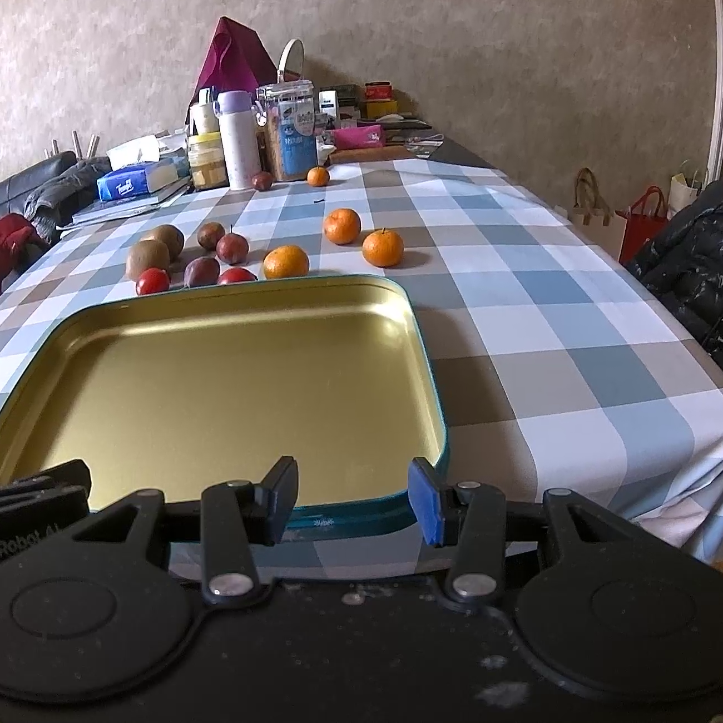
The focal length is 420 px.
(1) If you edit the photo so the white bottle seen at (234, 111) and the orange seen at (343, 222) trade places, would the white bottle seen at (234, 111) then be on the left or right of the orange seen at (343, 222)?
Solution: Right.
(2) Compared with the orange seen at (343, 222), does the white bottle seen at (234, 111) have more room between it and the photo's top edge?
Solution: No.
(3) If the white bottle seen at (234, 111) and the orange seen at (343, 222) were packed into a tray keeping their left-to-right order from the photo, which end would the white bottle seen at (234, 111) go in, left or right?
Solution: Left.
